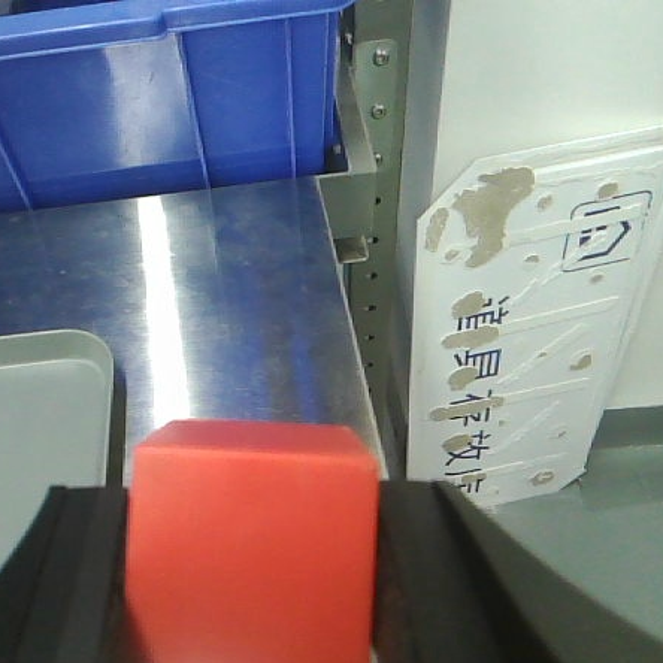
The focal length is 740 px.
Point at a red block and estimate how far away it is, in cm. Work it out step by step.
Location: (248, 523)
Edges: (126, 556), (375, 568)
Apparent size = √((375 − 126)² + (568 − 556)²) = 249 px
Real size ≈ 3.2 cm
Depth = focal length × real size ÷ apparent size = 740 × 3.2 ÷ 249 = 9.5 cm
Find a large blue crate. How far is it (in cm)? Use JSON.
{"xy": [67, 106], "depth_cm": 48.7}
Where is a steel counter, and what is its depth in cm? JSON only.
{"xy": [220, 285], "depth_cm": 46.4}
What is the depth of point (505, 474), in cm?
112.8
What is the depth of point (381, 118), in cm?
65.6
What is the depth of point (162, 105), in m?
0.49
